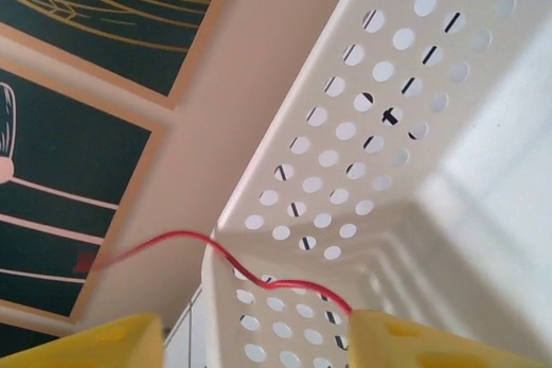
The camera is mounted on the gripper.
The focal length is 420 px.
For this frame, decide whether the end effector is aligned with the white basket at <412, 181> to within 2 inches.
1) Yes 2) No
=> 2
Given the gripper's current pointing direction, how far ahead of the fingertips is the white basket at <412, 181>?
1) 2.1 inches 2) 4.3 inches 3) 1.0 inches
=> 2
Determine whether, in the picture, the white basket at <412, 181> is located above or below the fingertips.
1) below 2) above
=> 2
